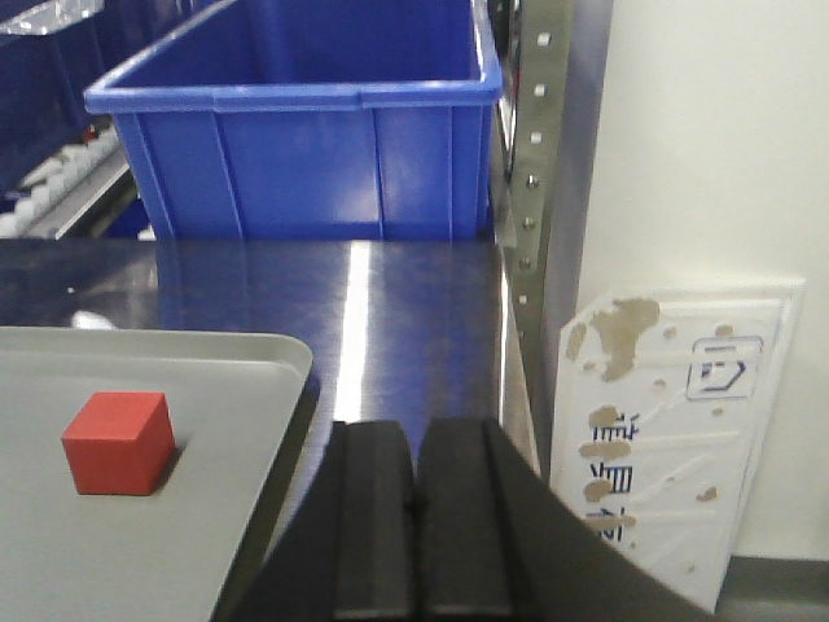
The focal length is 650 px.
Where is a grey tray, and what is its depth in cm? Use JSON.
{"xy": [82, 557], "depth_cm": 29.1}
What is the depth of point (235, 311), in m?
0.487
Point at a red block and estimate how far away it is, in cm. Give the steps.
Location: (119, 443)
Endpoints: (117, 393), (117, 494)
Span in the image = 494 - 393 = 101 px
Actual span ≈ 4.9 cm
Depth = focal length * actual span / span in the image = 650 * 4.9 / 101 = 31.5 cm
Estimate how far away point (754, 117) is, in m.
0.716
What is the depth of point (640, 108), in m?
0.712
